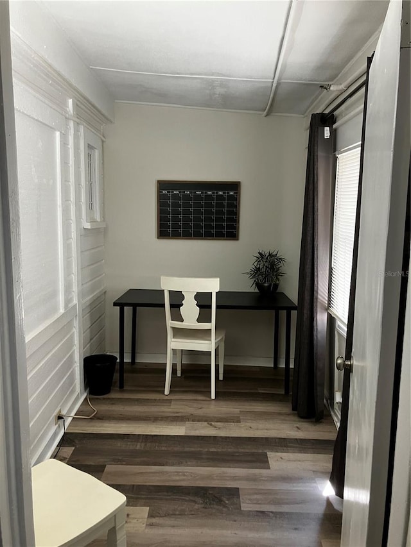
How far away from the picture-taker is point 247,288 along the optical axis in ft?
14.3

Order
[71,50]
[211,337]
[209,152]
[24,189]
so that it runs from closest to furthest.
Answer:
[24,189], [71,50], [211,337], [209,152]

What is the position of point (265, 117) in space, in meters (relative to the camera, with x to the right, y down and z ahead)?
(0.56, -1.46, 4.17)

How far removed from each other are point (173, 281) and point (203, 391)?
1011 mm

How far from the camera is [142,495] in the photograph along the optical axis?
91.6 inches

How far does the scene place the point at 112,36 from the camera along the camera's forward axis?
2.58 metres

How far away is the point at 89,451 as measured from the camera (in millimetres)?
2730

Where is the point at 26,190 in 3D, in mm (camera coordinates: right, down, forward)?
(-926, -432, 2314)

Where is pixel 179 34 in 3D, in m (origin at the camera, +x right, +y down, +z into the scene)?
(-0.15, -1.34, 2.50)

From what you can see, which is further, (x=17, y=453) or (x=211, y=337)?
(x=211, y=337)

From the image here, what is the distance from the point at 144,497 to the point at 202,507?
31 cm

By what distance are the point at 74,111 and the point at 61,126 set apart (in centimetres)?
30

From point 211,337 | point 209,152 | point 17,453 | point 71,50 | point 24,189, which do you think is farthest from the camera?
point 209,152

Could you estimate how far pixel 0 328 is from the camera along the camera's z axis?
2.51 ft

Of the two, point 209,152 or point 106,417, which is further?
point 209,152

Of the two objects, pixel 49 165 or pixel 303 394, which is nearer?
pixel 49 165

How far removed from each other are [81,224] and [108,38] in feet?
4.37

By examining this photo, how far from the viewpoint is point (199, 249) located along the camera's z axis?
4.31 metres

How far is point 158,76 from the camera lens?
3.26 metres

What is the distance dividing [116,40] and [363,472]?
2554mm

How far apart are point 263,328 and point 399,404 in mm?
3388

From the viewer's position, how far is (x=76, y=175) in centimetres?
322

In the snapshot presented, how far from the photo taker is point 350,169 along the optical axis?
298 cm
